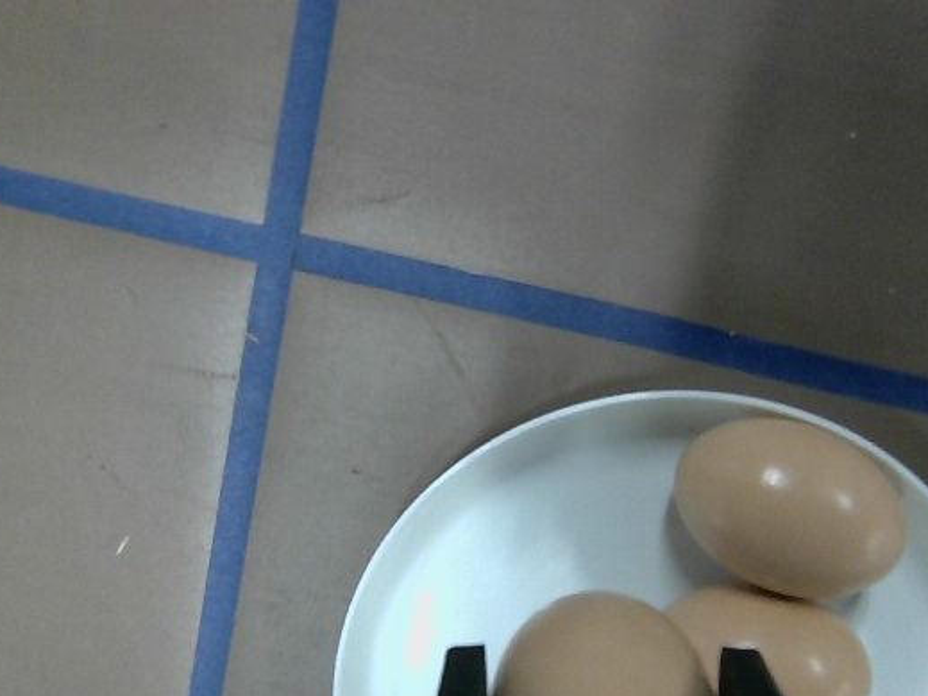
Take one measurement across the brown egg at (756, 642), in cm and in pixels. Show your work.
Actual size ≈ 5.2 cm
Edge pixels: (675, 605), (868, 694)
Size in pixels = √((868 − 675)² + (694 − 605)²) = 213 px
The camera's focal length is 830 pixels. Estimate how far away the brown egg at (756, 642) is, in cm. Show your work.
Distance from the camera = focal length × actual size ÷ size in pixels = 830 × 5.2 ÷ 213 = 20.3 cm
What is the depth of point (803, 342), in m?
0.222
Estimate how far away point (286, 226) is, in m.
0.219
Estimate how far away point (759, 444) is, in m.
0.201
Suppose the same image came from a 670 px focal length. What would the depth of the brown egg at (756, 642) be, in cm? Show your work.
Distance from the camera = focal length × actual size ÷ size in pixels = 670 × 5.2 ÷ 213 = 16.4 cm
